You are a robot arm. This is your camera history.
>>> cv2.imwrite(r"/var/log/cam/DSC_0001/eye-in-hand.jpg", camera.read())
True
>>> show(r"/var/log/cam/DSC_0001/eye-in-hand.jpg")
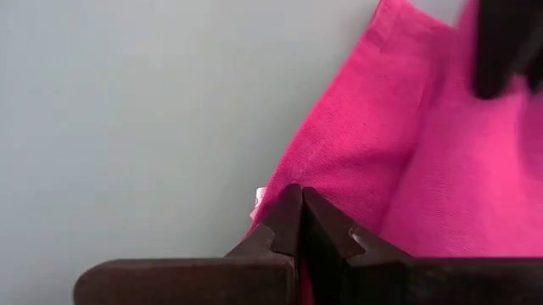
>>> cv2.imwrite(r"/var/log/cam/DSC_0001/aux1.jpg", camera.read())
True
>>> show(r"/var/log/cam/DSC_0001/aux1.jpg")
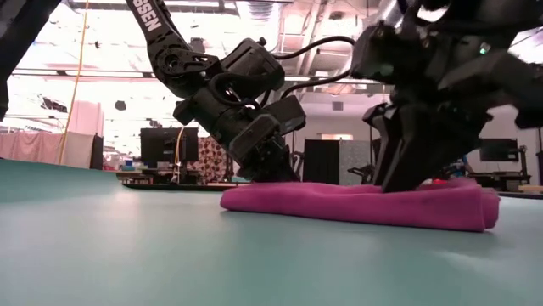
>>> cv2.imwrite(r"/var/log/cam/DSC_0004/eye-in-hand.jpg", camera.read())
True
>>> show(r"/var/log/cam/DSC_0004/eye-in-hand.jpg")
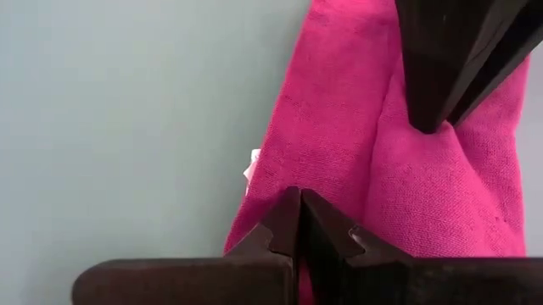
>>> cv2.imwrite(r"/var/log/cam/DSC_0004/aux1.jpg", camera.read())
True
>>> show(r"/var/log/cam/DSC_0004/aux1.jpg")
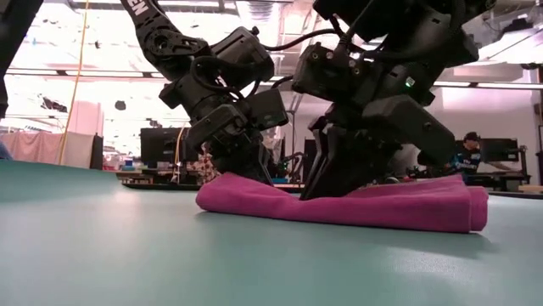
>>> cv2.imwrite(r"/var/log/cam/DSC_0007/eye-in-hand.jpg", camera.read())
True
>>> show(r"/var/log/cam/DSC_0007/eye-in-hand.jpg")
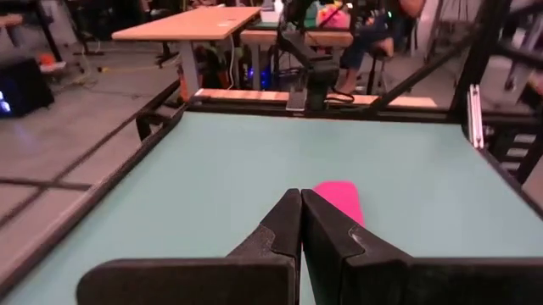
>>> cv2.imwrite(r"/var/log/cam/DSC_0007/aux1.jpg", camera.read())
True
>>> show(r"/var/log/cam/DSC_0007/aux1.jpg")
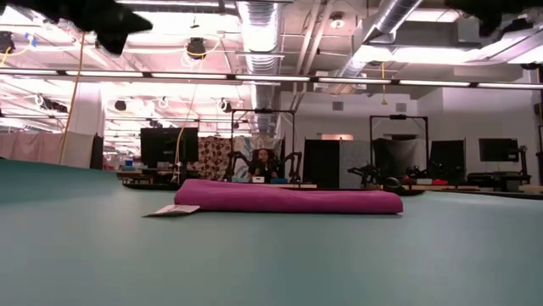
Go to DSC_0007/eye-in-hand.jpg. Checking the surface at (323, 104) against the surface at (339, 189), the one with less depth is the surface at (339, 189).
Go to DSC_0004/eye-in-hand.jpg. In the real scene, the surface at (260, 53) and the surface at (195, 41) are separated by 32 mm, point to point.
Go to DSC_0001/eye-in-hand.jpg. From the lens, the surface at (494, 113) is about 109 mm away.
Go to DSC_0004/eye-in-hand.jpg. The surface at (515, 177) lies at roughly 102 mm from the camera.
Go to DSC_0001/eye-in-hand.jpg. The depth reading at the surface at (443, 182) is 100 mm.
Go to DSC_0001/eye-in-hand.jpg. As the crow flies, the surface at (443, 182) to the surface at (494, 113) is 39 mm.
